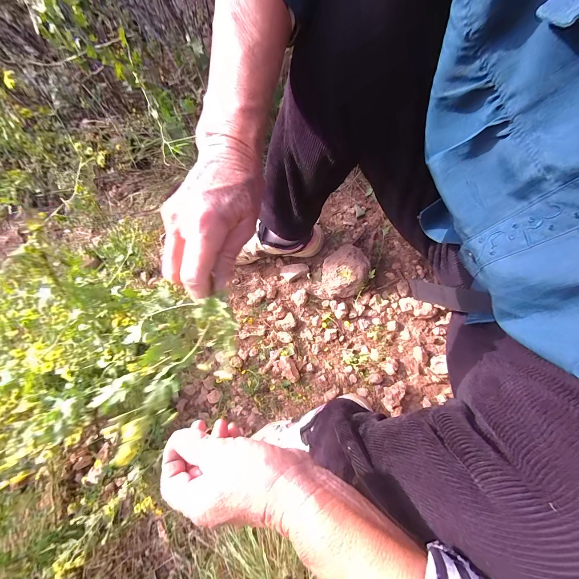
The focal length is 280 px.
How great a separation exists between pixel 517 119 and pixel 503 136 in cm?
1.3

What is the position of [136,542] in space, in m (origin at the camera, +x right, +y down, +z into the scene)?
(-0.281, 0.465, 0.507)

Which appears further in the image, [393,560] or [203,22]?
[203,22]

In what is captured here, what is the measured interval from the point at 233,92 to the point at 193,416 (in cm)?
57.7

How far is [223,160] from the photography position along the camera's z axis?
0.207m

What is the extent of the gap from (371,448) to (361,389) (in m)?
0.253

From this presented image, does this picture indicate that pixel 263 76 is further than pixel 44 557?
No

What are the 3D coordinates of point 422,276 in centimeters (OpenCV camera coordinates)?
(27.4, -2.7, 56.9)

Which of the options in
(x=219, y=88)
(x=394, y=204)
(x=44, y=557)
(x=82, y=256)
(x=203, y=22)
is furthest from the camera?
(x=82, y=256)

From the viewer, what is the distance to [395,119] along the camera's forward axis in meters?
0.276

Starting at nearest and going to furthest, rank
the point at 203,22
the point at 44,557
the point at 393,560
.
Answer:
the point at 393,560, the point at 44,557, the point at 203,22

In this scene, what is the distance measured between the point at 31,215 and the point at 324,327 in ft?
2.945

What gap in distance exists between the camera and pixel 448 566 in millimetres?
148

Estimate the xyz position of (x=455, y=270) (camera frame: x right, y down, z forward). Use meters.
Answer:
(0.217, -0.025, 0.361)

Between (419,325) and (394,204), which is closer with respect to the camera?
(394,204)

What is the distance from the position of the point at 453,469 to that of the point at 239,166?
0.257m

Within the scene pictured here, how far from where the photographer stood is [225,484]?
0.600 feet

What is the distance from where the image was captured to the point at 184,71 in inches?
16.84

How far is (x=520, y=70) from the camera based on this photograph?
0.163 m

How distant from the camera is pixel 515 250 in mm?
203

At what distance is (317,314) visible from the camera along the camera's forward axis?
583 millimetres

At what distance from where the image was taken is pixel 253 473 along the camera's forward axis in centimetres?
17.9

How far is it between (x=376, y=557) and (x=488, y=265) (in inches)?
8.50
